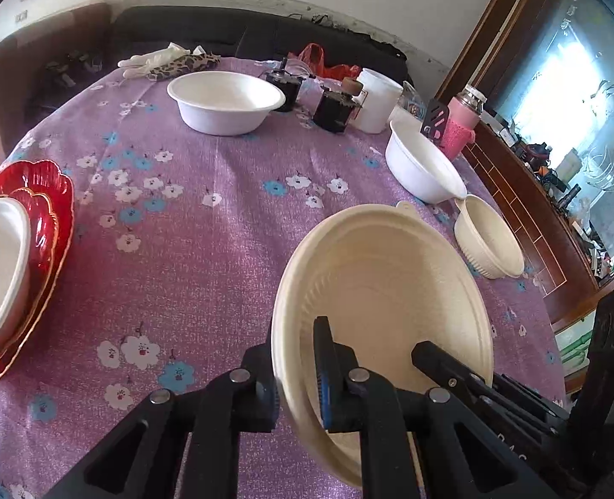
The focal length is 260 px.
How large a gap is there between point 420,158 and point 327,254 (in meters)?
0.335

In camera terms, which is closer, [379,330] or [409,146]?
[379,330]

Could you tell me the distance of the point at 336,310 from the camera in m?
0.149

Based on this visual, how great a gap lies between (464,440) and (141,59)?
682mm

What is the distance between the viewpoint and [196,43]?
3.146 feet

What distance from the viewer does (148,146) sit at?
0.240 metres

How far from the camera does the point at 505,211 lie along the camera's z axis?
0.862 meters

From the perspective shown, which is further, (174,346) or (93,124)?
(93,124)

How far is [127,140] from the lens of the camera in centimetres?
23.5

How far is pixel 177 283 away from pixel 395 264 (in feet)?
0.496

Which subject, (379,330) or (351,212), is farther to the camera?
(379,330)

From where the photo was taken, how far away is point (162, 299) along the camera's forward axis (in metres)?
0.160

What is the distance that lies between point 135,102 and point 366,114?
0.384m

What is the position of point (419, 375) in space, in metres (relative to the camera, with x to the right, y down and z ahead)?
(0.077, 0.085, 0.151)

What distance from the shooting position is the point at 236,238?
0.687ft

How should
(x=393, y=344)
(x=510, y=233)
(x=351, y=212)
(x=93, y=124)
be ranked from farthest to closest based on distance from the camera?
(x=510, y=233)
(x=93, y=124)
(x=393, y=344)
(x=351, y=212)

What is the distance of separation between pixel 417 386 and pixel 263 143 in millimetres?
302

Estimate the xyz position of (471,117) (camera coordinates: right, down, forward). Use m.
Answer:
(0.309, -0.248, 0.371)

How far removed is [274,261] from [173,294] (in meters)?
0.084

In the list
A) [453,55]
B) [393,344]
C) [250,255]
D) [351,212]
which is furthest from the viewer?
[453,55]

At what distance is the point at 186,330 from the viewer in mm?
154

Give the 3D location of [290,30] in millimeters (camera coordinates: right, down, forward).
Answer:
(-79, -1161, 1021)

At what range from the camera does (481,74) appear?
38.80 inches
